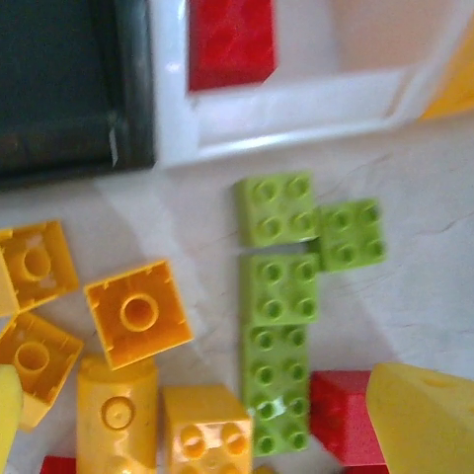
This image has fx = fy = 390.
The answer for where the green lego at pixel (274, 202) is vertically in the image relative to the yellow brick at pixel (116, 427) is up.
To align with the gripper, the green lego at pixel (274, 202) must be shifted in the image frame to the left.
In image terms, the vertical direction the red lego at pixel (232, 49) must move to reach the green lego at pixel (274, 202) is down.
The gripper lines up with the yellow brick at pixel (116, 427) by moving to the left.
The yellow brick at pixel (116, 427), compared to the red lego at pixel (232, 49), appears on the left side in the image.
